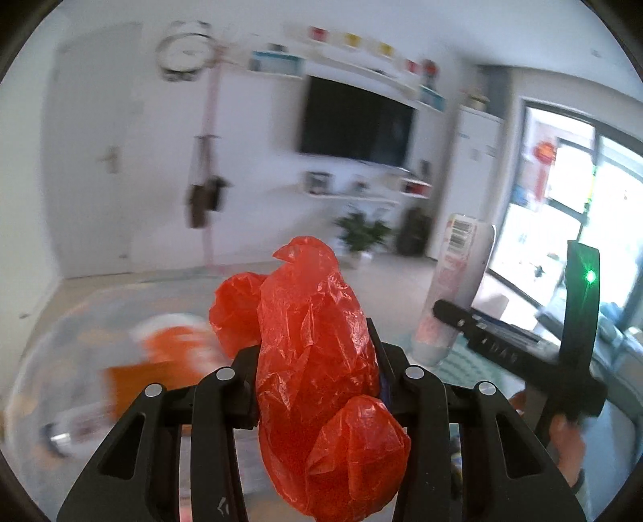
red bag position in the image = column 322, row 361
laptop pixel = Not visible
